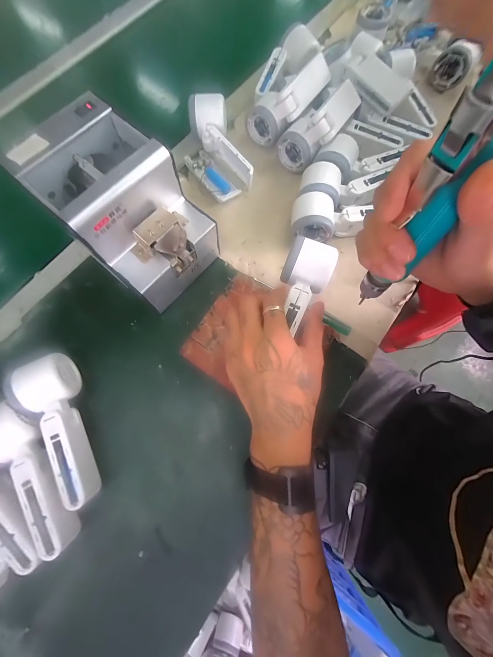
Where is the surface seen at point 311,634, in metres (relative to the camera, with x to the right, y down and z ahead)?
(0.050, 0.231, 0.205)

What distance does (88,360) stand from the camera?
339 mm

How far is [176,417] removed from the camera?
12.87 inches

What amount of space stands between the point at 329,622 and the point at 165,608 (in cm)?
16.7

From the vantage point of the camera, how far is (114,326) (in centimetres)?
35.4

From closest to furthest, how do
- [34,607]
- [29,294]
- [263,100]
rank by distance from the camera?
[34,607], [29,294], [263,100]

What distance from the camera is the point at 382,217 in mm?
164

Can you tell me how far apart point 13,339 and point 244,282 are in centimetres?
30.9

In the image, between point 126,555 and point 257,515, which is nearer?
point 257,515

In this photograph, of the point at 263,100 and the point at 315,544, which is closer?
the point at 315,544

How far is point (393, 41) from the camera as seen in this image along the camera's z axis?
18.63 inches

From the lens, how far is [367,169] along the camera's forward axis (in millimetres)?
369

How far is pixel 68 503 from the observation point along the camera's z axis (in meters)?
0.266

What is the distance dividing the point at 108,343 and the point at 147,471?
0.169 m

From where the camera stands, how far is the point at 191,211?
0.308 m

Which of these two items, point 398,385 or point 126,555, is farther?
point 398,385

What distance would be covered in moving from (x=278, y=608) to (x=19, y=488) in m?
0.266

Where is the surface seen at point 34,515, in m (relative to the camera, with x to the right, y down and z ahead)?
(-0.211, 0.185, 0.260)

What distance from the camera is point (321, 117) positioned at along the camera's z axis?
1.155 feet

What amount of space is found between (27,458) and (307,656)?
12.03 inches

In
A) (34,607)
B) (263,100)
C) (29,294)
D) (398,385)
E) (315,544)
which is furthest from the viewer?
(398,385)

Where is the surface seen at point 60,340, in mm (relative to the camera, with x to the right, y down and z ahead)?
(-246, 16, 339)

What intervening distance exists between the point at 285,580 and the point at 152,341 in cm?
27.6
